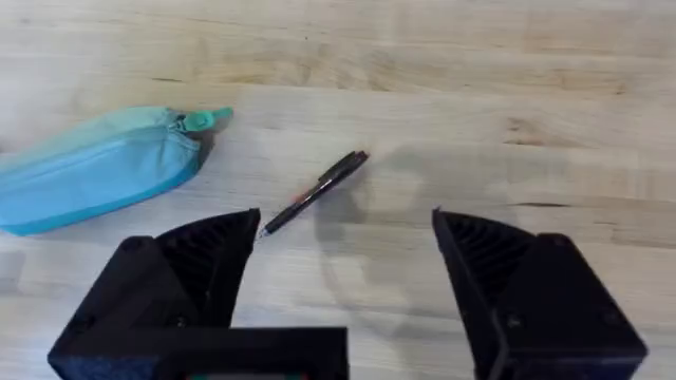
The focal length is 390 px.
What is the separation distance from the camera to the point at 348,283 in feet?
1.298

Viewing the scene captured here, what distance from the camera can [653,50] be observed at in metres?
0.372

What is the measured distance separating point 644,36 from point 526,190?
0.609 ft

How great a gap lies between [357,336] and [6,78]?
47.3cm

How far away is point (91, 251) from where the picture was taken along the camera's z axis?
1.372ft

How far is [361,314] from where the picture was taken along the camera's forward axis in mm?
395

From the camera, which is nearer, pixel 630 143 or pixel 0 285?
pixel 630 143

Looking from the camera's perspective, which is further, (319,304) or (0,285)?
(0,285)

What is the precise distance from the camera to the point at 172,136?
353mm

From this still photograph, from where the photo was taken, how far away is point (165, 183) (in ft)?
1.255

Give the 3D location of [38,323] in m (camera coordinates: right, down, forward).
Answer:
(-0.333, 0.153, 0.423)

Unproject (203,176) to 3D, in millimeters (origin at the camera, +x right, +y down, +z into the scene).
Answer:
(-147, -8, 408)

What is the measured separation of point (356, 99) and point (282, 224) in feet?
0.487

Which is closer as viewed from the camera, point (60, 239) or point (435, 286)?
point (435, 286)

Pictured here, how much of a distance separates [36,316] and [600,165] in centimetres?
61.0

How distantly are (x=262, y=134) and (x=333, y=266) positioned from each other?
0.509 ft

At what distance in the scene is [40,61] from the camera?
42.3cm

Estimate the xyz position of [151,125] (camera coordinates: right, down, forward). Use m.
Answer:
(-0.169, -0.053, 0.342)

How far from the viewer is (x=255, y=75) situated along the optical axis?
40.4 cm

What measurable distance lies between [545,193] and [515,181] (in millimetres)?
31

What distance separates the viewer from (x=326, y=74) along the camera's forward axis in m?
0.398
